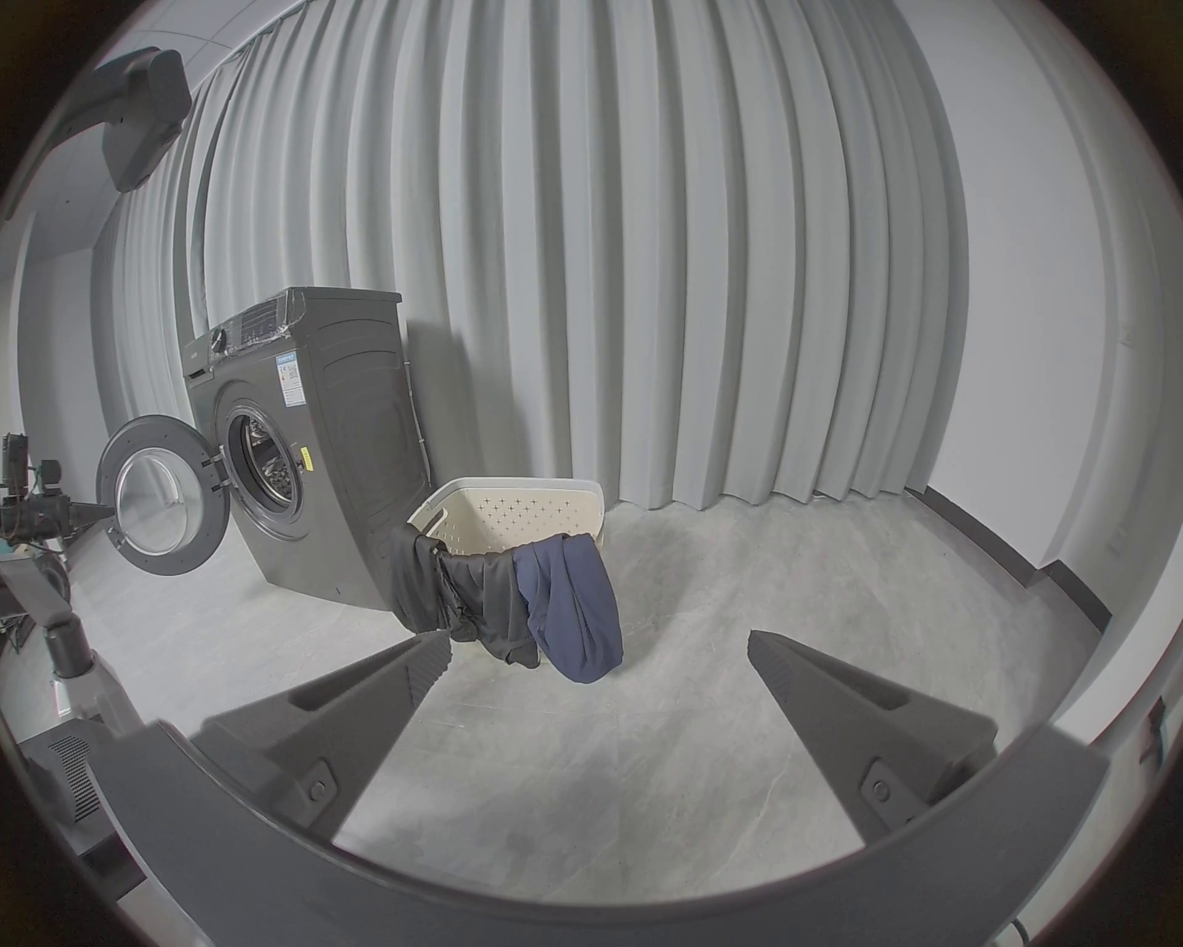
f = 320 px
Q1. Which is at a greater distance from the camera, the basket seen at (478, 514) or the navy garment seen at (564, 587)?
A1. the basket

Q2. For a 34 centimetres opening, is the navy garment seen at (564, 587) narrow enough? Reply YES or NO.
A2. YES

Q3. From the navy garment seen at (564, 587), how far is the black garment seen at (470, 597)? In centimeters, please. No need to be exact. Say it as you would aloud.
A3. twenty centimetres

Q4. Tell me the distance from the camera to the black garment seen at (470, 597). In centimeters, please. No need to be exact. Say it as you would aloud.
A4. fifty-four centimetres

